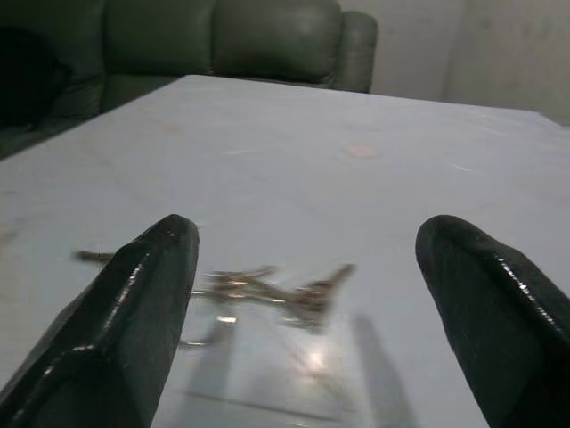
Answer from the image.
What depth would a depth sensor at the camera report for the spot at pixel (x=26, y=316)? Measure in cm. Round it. About 19 centimeters.
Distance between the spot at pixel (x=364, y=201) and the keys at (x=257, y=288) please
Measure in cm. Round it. The distance is about 16 centimeters.
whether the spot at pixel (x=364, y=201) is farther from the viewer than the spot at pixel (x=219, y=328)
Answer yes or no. Yes.
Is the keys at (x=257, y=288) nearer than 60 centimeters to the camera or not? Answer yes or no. Yes.
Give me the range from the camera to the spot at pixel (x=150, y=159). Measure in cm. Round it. I'd say 39 centimeters.
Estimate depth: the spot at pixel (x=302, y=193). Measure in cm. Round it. It's roughly 34 centimeters from the lens.
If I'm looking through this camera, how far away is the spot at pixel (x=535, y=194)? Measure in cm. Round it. The depth is 37 centimeters.
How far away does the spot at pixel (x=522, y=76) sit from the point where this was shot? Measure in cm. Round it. About 96 centimeters.
